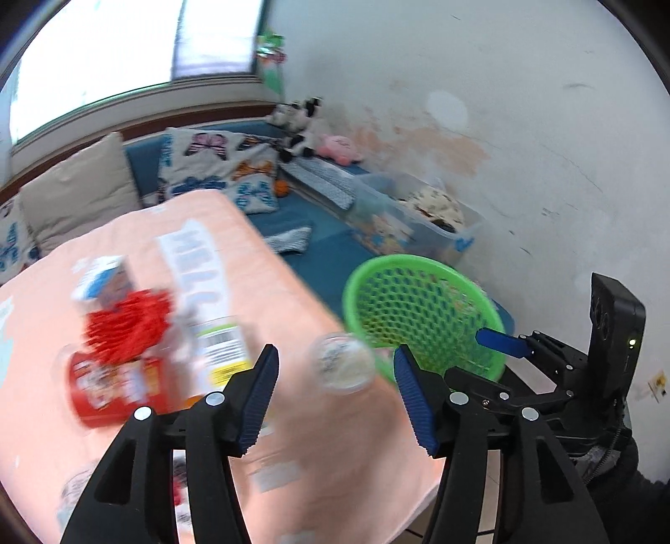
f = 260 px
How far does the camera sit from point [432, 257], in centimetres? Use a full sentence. Point [432, 257] sits 77.5 cm from the camera.
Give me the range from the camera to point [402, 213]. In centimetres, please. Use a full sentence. The estimated depth of point [402, 213] from the camera is 78.1 cm.
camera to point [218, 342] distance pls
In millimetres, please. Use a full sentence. In camera coordinates, point [218, 342] has a depth of 215 mm.
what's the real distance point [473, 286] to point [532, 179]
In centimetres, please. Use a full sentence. The Euclidean distance from point [473, 286] to point [532, 179] measures 58.4 cm.
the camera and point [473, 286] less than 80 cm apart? yes
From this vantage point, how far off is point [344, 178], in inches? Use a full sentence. The estimated depth of point [344, 178] from the camera is 40.8 in.
